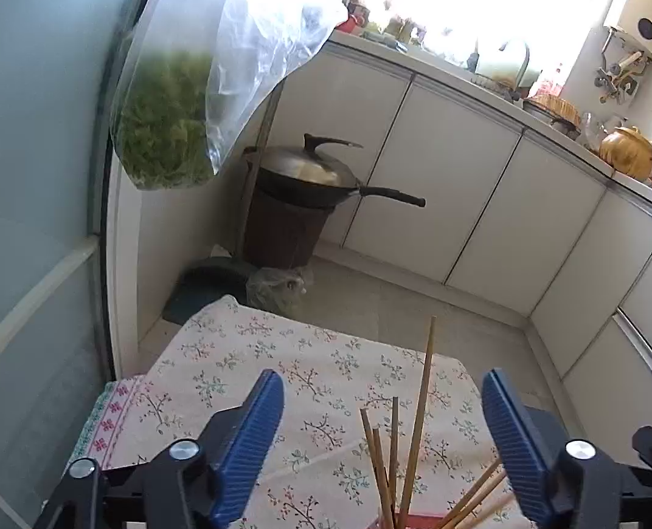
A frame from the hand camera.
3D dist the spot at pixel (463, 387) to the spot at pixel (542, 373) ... 79.4cm
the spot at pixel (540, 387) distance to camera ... 109.6cm
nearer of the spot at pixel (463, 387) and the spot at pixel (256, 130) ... the spot at pixel (463, 387)
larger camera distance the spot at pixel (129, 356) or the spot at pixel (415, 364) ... the spot at pixel (415, 364)
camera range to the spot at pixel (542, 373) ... 115.8cm
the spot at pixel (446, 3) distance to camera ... 139.5cm
